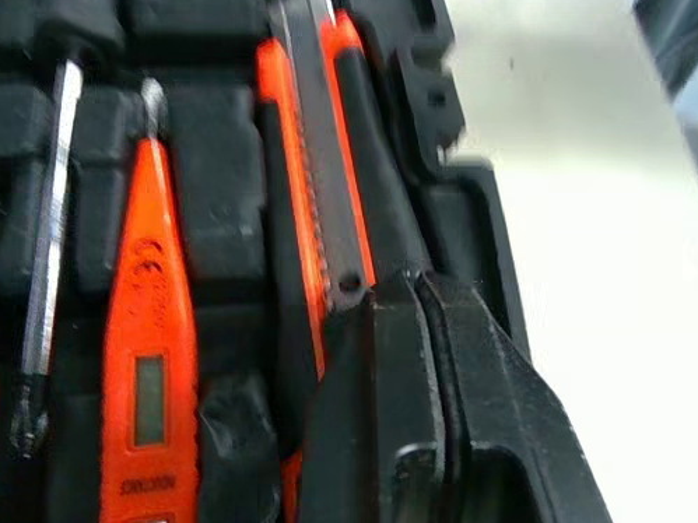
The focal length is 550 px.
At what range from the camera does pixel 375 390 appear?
0.063 m

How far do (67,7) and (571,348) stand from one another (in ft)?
0.515

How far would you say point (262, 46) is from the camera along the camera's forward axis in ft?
0.492

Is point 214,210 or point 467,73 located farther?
point 467,73

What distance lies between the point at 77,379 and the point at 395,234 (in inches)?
2.84

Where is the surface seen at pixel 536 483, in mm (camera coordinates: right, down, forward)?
(19, 23, 55)

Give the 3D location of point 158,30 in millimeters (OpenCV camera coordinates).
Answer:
(-50, -61, 144)

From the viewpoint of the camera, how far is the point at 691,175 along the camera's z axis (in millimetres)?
179

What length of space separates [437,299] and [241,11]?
0.366 ft

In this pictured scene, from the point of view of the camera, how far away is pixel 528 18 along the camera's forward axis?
0.655ft

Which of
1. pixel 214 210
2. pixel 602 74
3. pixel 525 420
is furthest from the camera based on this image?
pixel 602 74

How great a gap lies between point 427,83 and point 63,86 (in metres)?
0.089

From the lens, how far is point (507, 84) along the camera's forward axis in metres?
0.183

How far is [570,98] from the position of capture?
0.185m

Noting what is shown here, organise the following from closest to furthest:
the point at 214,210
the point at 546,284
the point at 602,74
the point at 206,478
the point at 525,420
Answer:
1. the point at 525,420
2. the point at 206,478
3. the point at 214,210
4. the point at 546,284
5. the point at 602,74

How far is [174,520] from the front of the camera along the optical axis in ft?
0.320

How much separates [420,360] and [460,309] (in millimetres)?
13

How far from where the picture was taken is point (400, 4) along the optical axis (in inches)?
6.31

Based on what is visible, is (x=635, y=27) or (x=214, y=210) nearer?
(x=214, y=210)

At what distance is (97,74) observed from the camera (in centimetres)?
13.8

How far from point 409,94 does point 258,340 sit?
72mm

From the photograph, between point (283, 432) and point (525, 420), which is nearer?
point (525, 420)

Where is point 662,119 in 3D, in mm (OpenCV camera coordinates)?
(111, -50, 188)
